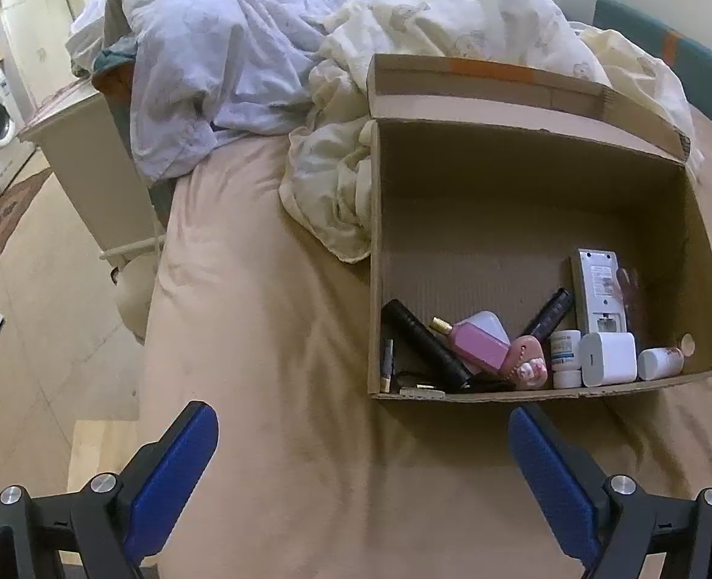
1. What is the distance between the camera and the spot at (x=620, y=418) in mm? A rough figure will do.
Close to 243 mm.
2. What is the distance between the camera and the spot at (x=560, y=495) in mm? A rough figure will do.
Close to 69 mm.
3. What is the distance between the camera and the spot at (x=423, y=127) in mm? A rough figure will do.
Close to 242 mm.
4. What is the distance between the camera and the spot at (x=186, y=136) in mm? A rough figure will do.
Close to 439 mm.
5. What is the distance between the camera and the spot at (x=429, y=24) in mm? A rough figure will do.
Close to 382 mm.
